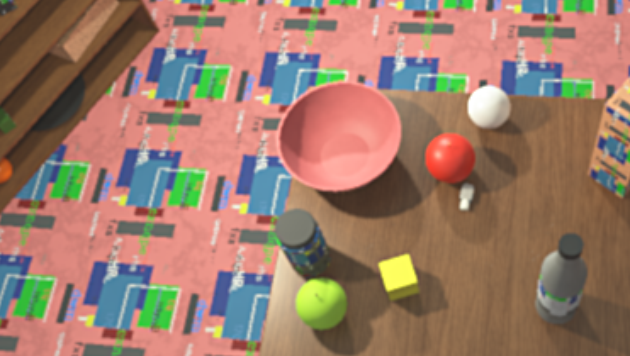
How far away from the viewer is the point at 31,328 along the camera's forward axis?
2.205 metres

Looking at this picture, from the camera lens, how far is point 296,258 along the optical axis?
1206 mm

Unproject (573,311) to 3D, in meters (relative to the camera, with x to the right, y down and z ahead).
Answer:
(0.364, 0.188, 1.133)

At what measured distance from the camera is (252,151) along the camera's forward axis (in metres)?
2.330

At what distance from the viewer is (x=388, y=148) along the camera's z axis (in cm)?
132.7

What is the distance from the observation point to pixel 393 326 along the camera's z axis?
3.988ft

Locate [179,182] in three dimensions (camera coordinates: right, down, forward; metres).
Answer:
(-0.371, 0.014, 2.328)

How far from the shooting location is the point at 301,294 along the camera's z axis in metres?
1.202

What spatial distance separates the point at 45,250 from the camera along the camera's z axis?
2.306m

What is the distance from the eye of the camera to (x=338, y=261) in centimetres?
128.0

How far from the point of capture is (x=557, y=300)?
108.3 centimetres

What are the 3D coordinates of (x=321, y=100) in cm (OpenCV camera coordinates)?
(1.3, -12.6, 136.8)
